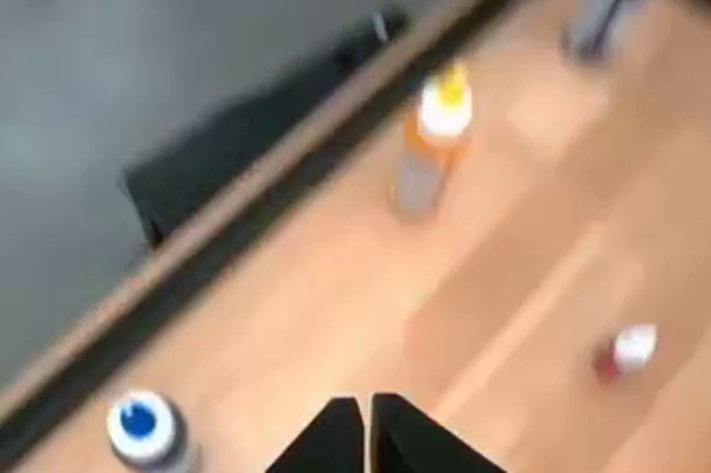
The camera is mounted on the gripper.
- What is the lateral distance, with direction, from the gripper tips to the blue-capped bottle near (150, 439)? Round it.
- left by 8 centimeters
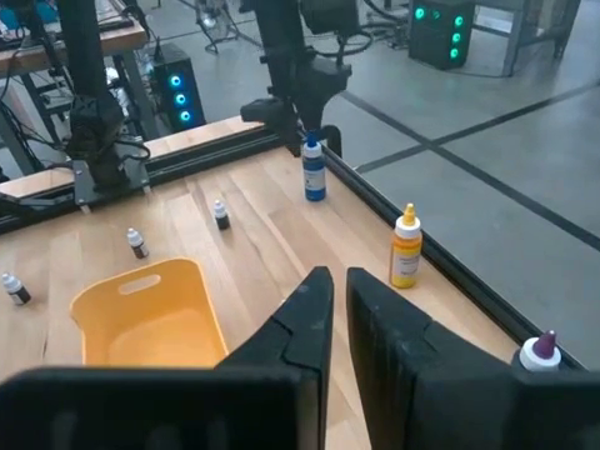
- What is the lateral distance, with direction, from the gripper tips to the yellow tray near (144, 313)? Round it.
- left by 20 centimeters
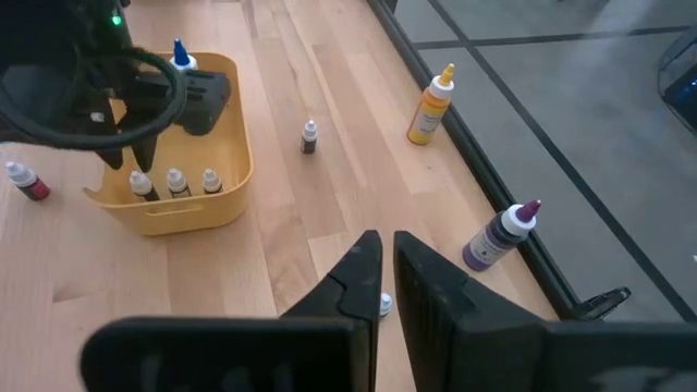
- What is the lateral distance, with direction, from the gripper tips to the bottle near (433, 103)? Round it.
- right by 10 centimeters
